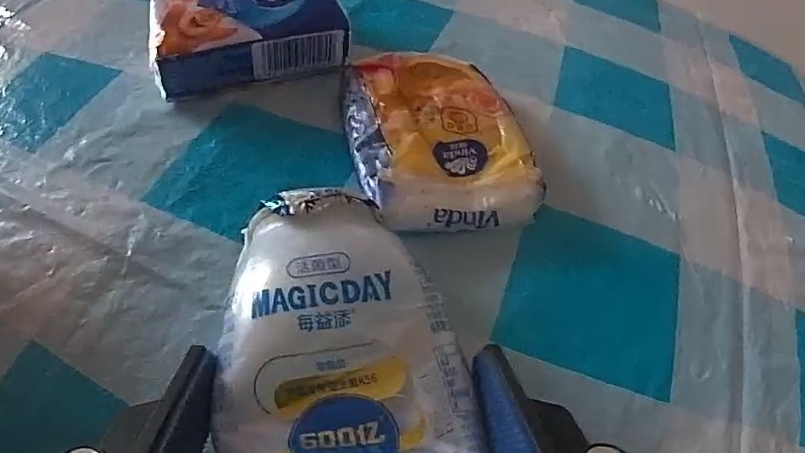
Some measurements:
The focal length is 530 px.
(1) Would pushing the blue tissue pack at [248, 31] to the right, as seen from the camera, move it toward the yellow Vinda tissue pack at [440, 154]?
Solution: yes
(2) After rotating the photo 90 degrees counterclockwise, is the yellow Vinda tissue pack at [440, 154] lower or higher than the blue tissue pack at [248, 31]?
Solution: higher
